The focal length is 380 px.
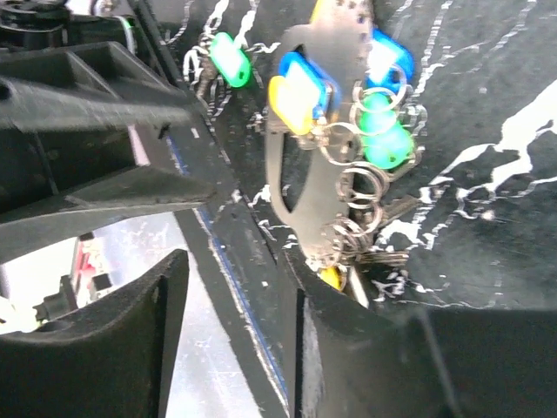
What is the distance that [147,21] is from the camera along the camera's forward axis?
1.195ft

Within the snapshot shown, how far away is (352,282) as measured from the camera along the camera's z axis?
0.225m

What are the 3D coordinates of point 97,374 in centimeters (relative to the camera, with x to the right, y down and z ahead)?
(-3.0, 2.8, 6.1)

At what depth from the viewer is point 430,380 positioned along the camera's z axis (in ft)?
0.126

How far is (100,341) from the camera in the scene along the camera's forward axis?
0.204 feet

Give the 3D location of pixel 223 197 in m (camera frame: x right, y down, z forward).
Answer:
(-0.048, -0.010, 0.324)

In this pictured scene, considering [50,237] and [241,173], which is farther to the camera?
[241,173]

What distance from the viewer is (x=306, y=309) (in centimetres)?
8.8

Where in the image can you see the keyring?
(294, 196)

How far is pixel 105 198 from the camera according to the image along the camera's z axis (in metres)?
0.177

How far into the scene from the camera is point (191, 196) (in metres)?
0.175

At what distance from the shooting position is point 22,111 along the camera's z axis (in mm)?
145

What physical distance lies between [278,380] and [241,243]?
118 mm

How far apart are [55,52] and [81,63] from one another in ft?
0.043

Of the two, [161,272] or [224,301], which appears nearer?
[161,272]

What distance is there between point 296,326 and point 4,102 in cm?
14.2

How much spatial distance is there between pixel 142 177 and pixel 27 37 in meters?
0.204

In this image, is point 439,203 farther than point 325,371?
Yes
